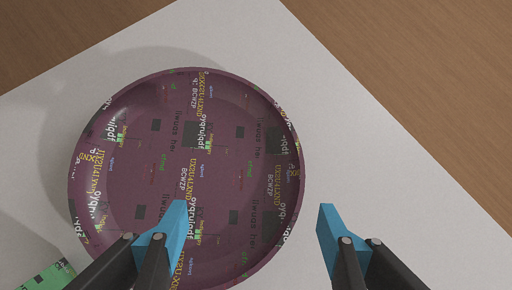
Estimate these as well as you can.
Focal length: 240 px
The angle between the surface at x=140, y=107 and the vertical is 58°.
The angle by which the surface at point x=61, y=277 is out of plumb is 0°.
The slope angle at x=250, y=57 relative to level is 0°.
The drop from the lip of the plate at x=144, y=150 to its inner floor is 22 mm.
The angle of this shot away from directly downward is 17°.
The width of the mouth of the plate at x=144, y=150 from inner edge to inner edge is 203 mm.
